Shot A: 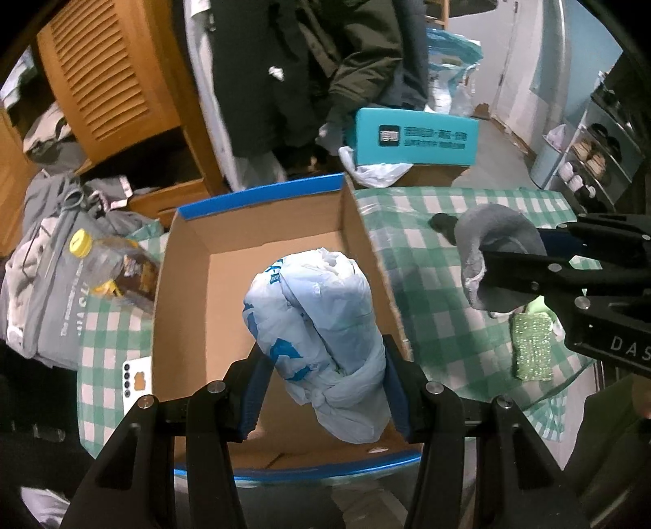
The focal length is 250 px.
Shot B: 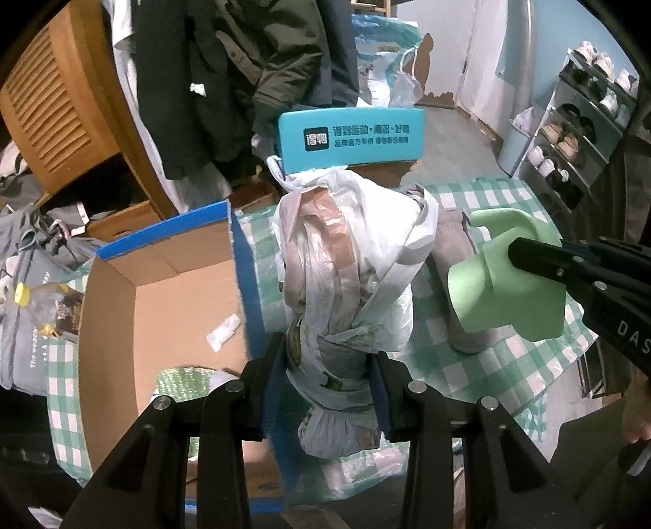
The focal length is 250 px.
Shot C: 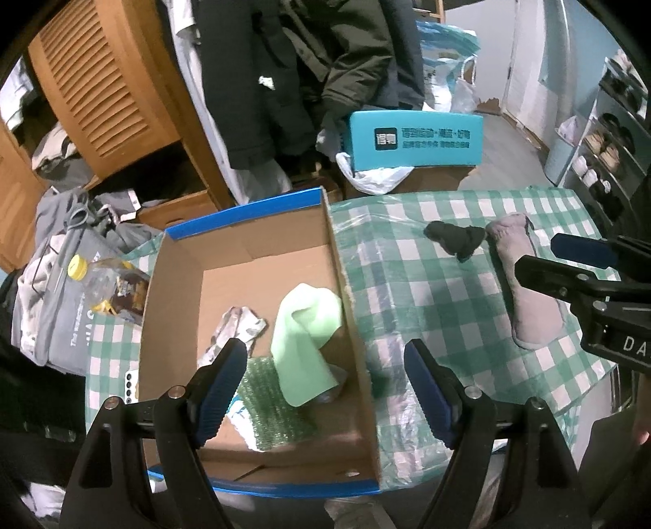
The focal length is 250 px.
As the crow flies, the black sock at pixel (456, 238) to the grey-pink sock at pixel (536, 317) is 167 millimeters.
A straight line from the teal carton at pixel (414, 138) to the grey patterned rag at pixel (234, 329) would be 512 millimeters long.
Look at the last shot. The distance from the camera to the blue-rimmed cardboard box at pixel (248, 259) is 371 millimeters.
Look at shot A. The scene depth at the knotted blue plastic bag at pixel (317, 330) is 88 millimeters.
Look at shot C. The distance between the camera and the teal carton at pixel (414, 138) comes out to 465 millimeters.
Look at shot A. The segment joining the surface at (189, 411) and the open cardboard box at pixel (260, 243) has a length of 328 millimeters.
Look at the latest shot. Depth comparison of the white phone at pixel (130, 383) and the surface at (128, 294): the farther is the white phone at pixel (130, 383).
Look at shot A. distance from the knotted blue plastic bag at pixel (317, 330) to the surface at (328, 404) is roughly 33 millimeters
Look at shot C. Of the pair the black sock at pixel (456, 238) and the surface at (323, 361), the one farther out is the black sock at pixel (456, 238).
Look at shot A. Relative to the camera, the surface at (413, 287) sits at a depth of 319 millimeters.
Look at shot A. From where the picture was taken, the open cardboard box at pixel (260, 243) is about 371 millimeters away.
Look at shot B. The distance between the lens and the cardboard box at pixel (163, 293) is 327 millimeters.
